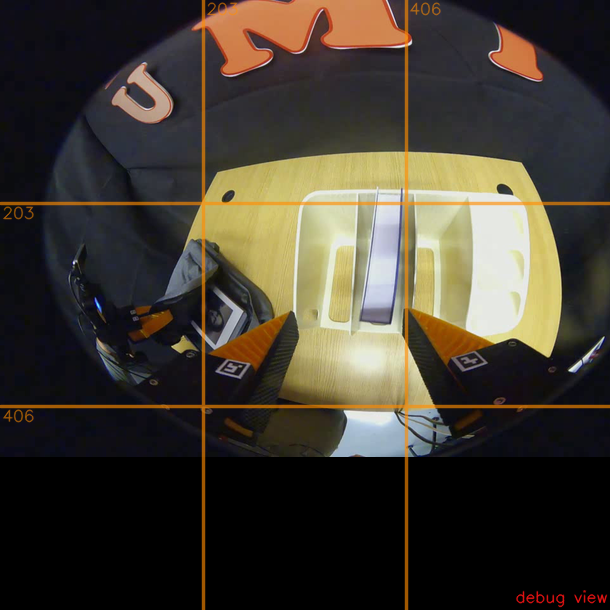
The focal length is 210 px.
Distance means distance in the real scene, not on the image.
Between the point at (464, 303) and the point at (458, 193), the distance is 6.9 in.
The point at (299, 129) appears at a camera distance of 19.7 in.
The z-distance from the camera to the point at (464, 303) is 7.3 in.
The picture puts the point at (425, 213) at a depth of 11.2 in.
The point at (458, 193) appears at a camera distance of 8.7 in.
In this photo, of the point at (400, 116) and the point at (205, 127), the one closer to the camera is the point at (400, 116).
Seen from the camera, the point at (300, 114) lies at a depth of 17.2 in.
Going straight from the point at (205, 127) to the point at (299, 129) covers 11.4 in.
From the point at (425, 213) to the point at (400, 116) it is 10.9 in.
